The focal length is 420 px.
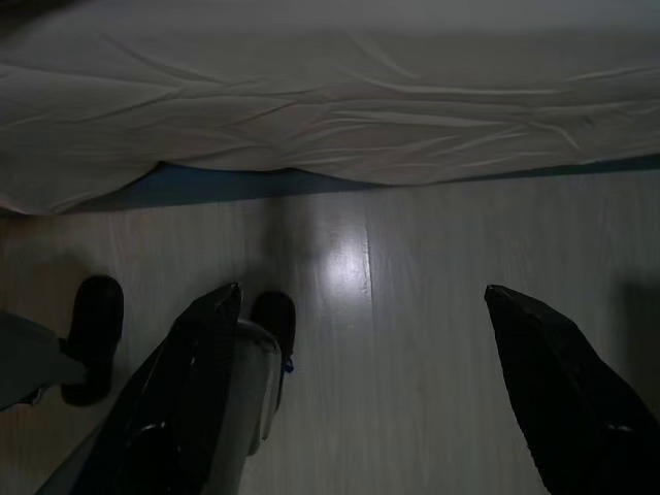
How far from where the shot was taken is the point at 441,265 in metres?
0.63

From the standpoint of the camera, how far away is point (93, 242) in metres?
0.60

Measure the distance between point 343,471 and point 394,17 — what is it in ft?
1.98

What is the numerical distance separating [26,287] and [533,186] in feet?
2.54

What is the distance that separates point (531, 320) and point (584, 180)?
0.67 m

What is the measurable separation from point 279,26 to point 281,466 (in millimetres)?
594

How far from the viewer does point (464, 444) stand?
2.017 ft

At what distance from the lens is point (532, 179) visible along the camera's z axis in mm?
643

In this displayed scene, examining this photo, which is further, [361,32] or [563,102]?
[563,102]

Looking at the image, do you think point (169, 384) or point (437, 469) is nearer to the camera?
point (169, 384)

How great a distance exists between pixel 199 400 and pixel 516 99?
10.42 inches

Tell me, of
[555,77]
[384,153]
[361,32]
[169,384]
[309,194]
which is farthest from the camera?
[309,194]

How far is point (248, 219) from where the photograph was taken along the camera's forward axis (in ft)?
2.02

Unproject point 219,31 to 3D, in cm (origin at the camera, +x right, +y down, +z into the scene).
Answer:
(-5.3, -10.1, 19.9)

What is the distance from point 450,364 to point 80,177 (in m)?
0.53

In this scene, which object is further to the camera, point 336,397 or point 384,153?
point 336,397

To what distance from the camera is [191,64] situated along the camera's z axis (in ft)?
0.69

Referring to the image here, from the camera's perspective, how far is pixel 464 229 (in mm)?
631

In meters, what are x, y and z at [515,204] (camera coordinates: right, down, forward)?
(0.287, -0.055, 0.639)

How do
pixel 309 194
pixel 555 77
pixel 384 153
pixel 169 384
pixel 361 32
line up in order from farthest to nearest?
pixel 309 194, pixel 384 153, pixel 555 77, pixel 361 32, pixel 169 384

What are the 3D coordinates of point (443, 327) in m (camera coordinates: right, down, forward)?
(0.172, 0.130, 0.621)

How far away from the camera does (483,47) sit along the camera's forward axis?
22.1cm

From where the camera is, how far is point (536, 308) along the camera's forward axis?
3.54 inches
